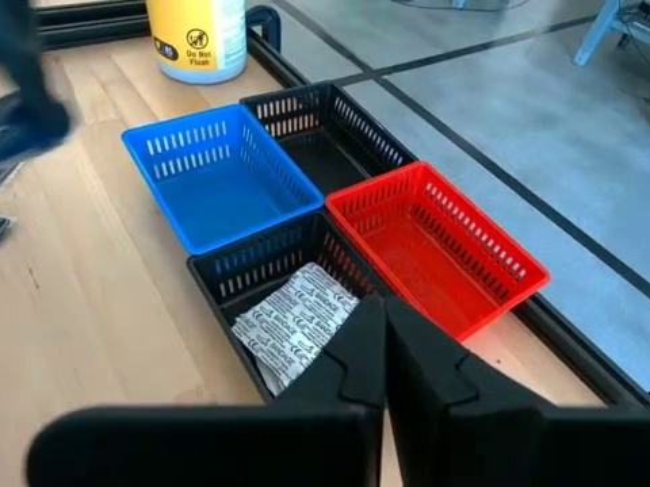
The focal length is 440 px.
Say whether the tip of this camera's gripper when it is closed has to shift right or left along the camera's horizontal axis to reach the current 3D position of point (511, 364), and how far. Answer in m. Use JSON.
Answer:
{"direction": "right", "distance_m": 0.130}

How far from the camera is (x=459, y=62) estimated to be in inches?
97.16

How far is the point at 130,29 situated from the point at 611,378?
2.174 feet

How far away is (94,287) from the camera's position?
1.124 feet

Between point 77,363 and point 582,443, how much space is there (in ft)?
1.098

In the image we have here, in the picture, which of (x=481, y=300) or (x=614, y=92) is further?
(x=614, y=92)

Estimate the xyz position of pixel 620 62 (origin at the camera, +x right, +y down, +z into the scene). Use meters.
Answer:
(1.900, -1.161, 2.720)

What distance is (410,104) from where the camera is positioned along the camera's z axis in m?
2.118

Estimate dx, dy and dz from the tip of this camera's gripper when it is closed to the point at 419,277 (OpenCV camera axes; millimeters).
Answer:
(67, 12, 271)

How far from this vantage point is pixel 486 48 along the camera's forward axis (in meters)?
2.642

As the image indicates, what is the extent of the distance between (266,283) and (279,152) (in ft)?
0.375

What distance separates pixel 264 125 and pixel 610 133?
2.308 m

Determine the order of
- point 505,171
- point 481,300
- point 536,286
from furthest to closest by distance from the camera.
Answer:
1. point 505,171
2. point 481,300
3. point 536,286

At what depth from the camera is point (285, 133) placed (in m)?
0.479

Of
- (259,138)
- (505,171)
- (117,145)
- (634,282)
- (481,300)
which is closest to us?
(481,300)

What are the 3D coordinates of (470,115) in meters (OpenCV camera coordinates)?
(0.711, -0.625, 2.114)

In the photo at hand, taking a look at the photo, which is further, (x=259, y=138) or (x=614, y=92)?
(x=614, y=92)

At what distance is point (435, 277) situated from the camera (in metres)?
0.381

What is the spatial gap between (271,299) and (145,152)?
0.591ft

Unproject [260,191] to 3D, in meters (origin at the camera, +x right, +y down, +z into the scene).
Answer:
(-0.061, -0.050, 0.425)

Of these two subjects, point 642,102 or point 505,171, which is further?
point 642,102

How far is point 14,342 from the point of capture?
0.308 m

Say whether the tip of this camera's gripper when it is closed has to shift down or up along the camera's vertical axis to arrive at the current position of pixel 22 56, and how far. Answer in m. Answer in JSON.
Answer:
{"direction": "up", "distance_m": 0.094}

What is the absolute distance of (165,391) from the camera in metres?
0.297

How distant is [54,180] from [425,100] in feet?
6.608

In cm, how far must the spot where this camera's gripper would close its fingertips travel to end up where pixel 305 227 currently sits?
24.8

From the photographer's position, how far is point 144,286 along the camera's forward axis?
348 mm
